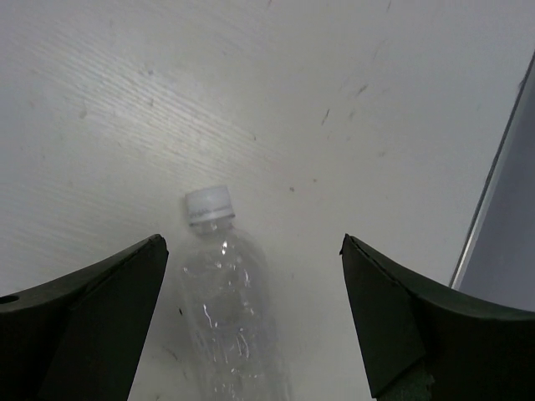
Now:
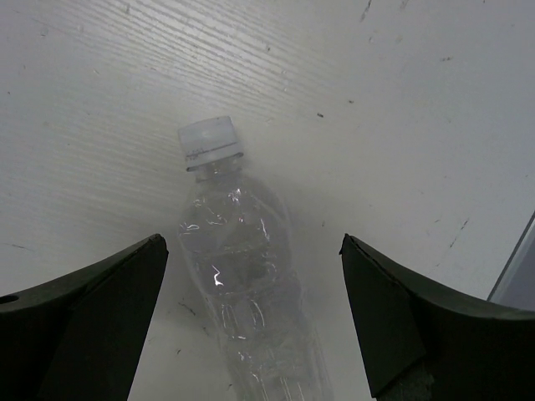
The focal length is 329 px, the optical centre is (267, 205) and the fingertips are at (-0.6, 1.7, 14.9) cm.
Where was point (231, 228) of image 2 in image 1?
[223, 273]
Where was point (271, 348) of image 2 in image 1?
[252, 380]
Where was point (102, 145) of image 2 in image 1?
[115, 204]
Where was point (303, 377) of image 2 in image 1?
out of view
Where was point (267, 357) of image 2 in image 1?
[248, 389]
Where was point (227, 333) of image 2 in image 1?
[215, 366]
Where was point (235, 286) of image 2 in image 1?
[224, 322]
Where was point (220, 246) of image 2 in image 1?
[213, 287]
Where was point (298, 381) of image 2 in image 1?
out of view
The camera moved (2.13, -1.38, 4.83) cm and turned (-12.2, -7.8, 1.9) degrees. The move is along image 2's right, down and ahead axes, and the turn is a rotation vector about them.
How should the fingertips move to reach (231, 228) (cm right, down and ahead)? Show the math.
Same point in image 1: (223, 273)
Lens distortion: small
Without the rotation = (223, 273) rotated by (12.2, 7.8, -1.9) degrees = (270, 202)
Shift in x = 270 - 231 = 39 px
Pixels from centre = 270 - 267 = 3 px
Depth = (focal length * move right - pixels from centre * move ahead) / shift = (329 * 2.13 - 3 * 4.83) / 39 = (700.77 - 14.49) / 39 = 686.28 / 39 = 17.6 cm
Right of the camera = (x - centre x) * depth / focal length = (231 - 267) * 17.6 / 329 = -1.9 cm
Down from the camera = (y - centre y) * depth / focal length = (228 - 205) * 17.6 / 329 = 1.2 cm
From the fingertips = (right, down, depth) - fingertips = (-1.9, 1.2, 17.6) - (-0.6, 1.7, 14.9) = (-1.3, -0.5, 2.7) cm
Would the fingertips close on that exact spot? no
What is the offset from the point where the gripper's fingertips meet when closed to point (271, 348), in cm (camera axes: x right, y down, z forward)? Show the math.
Same point in image 1: (252, 380)
Lens distortion: small
Without the rotation = (252, 380) rotated by (12.2, 7.8, -1.9) degrees = (301, 298)
Shift in y = 298 - 348 = -50 px
Pixels from centre = 298 - 205 = 93 px
Depth = (focal length * move down - pixels from centre * move ahead) / shift = (329 * (-1.38) - 93 * 4.83) / (-50) = (-454.02 - 449.19) / (-50) = -903.21 / (-50) = 18.1 cm
Right of the camera = (x - centre x) * depth / focal length = (271 - 267) * 18.1 / 329 = 0.2 cm
Down from the camera = (y - centre y) * depth / focal length = (348 - 205) * 18.1 / 329 = 7.9 cm
From the fingertips = (right, down, depth) - fingertips = (0.2, 7.9, 18.1) - (-0.6, 1.7, 14.9) = (0.8, 6.2, 3.2) cm
Would the fingertips close on that exact spot? no
